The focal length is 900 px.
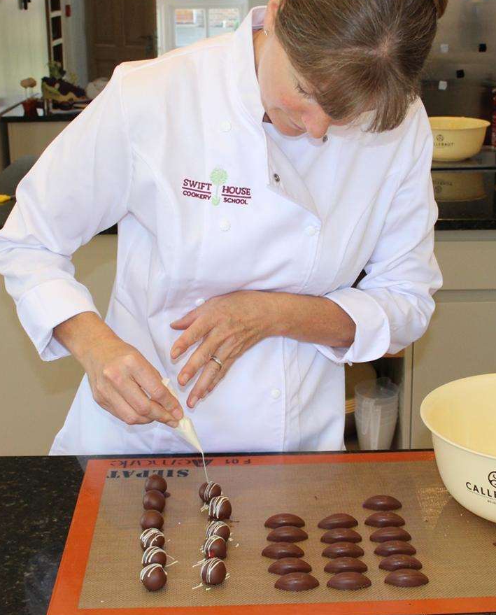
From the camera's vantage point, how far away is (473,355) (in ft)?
7.61

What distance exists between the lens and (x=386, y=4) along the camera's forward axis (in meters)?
0.92

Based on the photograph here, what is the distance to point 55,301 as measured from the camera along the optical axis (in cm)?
116

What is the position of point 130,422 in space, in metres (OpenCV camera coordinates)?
(-0.14, 0.14, 1.08)

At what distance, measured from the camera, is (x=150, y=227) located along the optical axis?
125 cm

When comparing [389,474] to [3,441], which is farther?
[3,441]

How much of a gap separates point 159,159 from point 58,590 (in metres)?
0.56

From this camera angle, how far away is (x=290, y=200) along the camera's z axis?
120 centimetres

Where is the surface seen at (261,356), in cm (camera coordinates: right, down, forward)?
(2, 7, 128)

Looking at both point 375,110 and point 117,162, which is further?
point 117,162

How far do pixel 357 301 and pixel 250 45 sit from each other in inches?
14.8

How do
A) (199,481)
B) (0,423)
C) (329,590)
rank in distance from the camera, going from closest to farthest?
1. (329,590)
2. (199,481)
3. (0,423)

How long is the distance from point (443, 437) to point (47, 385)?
1.40m

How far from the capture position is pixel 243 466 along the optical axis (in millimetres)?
1184

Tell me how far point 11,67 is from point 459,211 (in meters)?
3.69

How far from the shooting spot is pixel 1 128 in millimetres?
4573

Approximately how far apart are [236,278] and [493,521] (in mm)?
462

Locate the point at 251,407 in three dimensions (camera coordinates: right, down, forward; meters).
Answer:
(0.01, 0.14, 1.28)

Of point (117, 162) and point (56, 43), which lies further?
point (56, 43)

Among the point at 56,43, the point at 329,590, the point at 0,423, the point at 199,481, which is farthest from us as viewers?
the point at 56,43

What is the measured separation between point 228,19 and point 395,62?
6701mm

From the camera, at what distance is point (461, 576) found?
96 centimetres

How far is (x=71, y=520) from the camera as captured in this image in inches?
41.9
